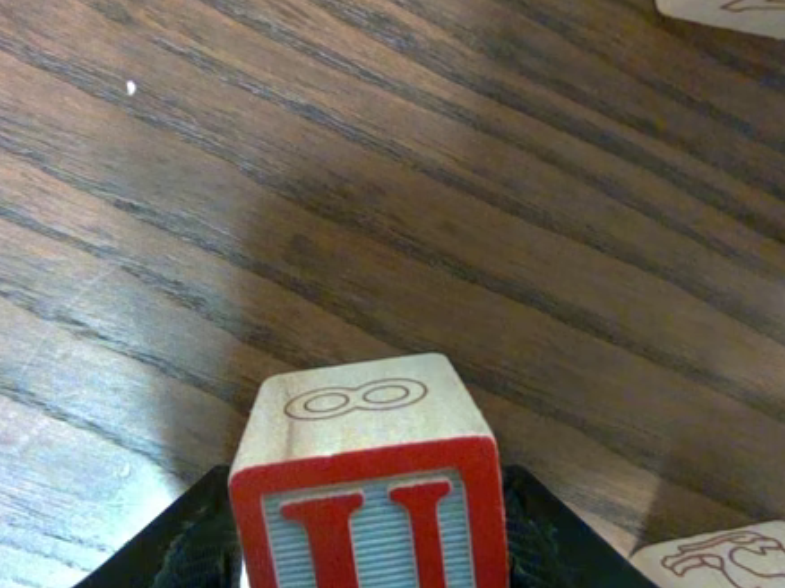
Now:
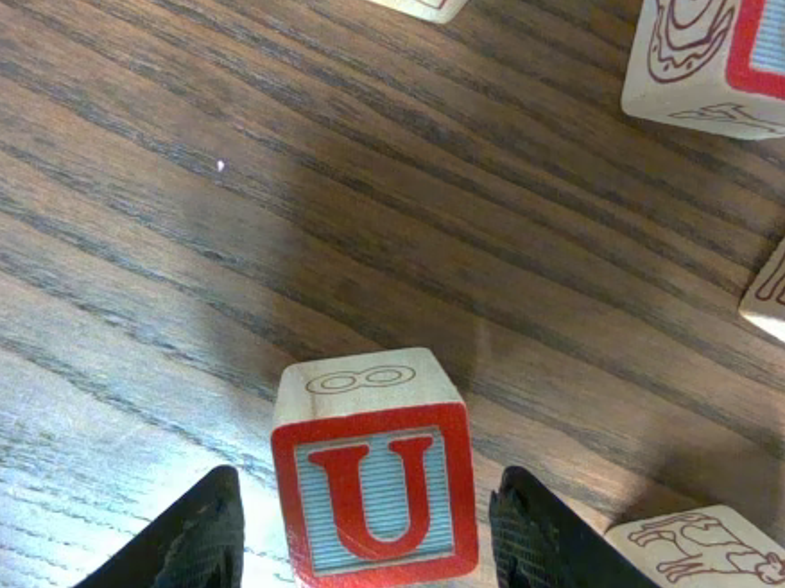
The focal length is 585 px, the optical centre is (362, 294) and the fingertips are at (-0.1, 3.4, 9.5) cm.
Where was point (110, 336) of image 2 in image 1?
[1, 309]
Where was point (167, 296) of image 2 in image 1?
[71, 259]
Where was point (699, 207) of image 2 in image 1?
[758, 138]
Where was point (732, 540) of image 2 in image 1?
out of view
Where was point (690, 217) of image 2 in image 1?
[746, 153]
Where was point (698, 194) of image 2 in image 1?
[756, 122]
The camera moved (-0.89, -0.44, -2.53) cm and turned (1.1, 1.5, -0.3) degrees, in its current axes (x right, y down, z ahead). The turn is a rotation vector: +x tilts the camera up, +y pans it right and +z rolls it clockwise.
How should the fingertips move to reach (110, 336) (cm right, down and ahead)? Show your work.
Same point in image 1: (1, 309)
Lens distortion: small
Without the rotation = (1, 309) rotated by (-1.1, -1.5, 0.3) degrees = (-21, 319)
Shift in x = -21 - 110 = -131 px
Pixels from centre = -21 - 362 = -383 px
Depth = (focal length * move right - pixels from centre * move ahead) / shift = (585 * (-0.89) - (-383) * (-2.53)) / (-131) = (-520.65 - 968.99) / (-131) = -1489.64 / (-131) = 11.4 cm
Right of the camera = (x - centre x) * depth / focal length = (110 - 362) * 11.4 / 585 = -4.9 cm
Down from the camera = (y - centre y) * depth / focal length = (336 - 294) * 11.4 / 585 = 0.8 cm
Offset = (right, down, depth) - fingertips = (-4.9, 0.8, 11.4) - (-0.1, 3.4, 9.5) = (-4.8, -2.6, 1.9) cm
Between the fingers? no
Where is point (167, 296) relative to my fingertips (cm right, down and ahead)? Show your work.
Same point in image 1: (71, 259)
Lens distortion: small
Without the rotation = (71, 259) rotated by (-1.1, -1.5, 0.3) degrees = (52, 268)
Shift in x = 52 - 167 = -115 px
Pixels from centre = 52 - 362 = -310 px
Depth = (focal length * move right - pixels from centre * move ahead) / shift = (585 * (-0.89) - (-310) * (-2.53)) / (-115) = (-520.65 - 784.3) / (-115) = -1304.95 / (-115) = 11.3 cm
Right of the camera = (x - centre x) * depth / focal length = (167 - 362) * 11.3 / 585 = -3.8 cm
Down from the camera = (y - centre y) * depth / focal length = (296 - 294) * 11.3 / 585 = 0.0 cm
Offset = (right, down, depth) - fingertips = (-3.8, 0.0, 11.3) - (-0.1, 3.4, 9.5) = (-3.7, -3.4, 1.8) cm
Between the fingers? no
